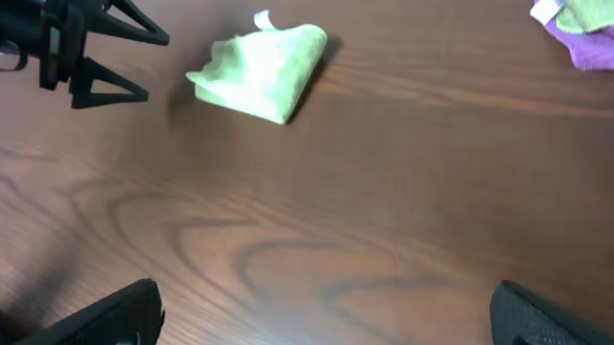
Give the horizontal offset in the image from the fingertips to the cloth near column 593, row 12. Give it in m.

0.263 right

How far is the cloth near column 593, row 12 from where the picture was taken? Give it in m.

0.328

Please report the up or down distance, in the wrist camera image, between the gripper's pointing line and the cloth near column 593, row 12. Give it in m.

0.086 up

